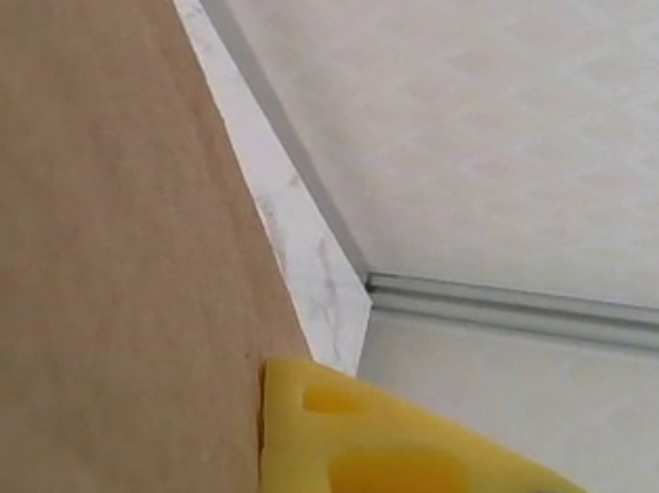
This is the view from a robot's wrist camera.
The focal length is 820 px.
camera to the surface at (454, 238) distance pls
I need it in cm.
roughly 71.1 centimetres

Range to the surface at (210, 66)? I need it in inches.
roughly 16.6 inches

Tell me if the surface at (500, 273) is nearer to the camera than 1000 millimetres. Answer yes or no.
yes

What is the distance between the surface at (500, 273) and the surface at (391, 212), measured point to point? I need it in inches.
roughly 5.1 inches

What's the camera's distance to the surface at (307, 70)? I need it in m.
roughly 0.518 metres

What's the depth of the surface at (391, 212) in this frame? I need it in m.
roughly 0.692 metres

